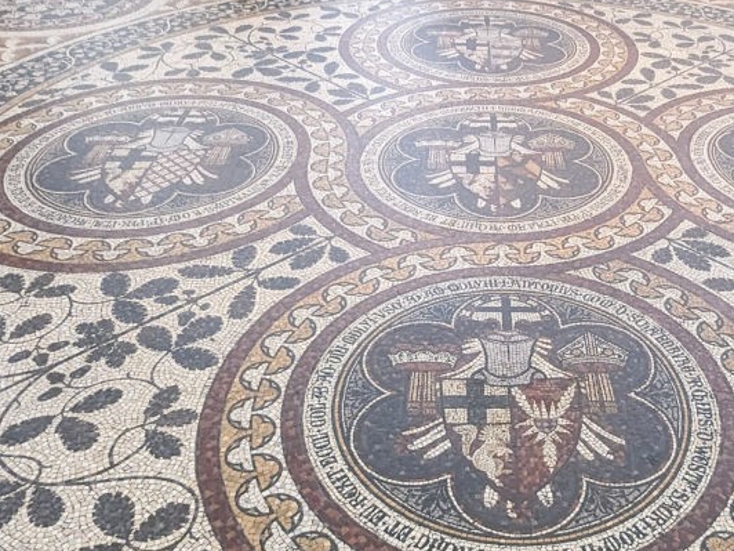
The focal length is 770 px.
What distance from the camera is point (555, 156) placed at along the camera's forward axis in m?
2.52

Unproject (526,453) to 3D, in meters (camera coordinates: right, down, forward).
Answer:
(0.33, 0.36, 1.52)

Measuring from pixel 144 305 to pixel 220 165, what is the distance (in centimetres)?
73

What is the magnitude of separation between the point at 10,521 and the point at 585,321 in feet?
4.15

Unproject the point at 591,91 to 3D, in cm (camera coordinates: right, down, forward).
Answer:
(89, -72, 293)

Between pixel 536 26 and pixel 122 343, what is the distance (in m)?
2.49

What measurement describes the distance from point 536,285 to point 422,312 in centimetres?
31

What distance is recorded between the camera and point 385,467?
1.53 meters

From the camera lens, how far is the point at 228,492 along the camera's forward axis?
60.3 inches

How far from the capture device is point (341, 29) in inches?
142

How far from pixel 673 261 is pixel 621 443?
2.26ft

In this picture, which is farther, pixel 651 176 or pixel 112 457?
pixel 651 176

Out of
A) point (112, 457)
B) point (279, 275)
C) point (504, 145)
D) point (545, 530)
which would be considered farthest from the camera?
point (504, 145)

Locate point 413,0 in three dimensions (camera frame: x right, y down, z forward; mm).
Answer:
(254, -1382, 3909)

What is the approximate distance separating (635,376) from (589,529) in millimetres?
428

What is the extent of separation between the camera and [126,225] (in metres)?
2.36

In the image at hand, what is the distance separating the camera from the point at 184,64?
11.0 ft

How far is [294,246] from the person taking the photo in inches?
86.6

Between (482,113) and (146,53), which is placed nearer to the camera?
(482,113)

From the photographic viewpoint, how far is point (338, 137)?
273cm

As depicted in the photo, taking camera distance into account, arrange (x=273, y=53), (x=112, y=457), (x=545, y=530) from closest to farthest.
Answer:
(x=545, y=530) < (x=112, y=457) < (x=273, y=53)

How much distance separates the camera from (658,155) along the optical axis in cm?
247

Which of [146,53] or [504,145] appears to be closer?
[504,145]
